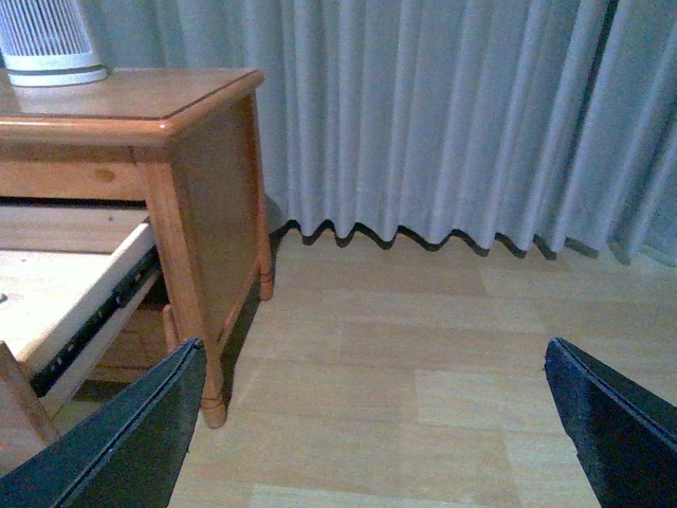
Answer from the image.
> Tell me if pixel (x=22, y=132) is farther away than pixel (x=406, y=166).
No.
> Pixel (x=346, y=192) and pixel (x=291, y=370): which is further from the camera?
Pixel (x=346, y=192).
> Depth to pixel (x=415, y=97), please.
97.9 centimetres.
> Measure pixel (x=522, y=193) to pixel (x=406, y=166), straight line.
31.3 centimetres.
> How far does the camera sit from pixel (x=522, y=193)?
109.4 centimetres.
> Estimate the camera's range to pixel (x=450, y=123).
98.4 centimetres.
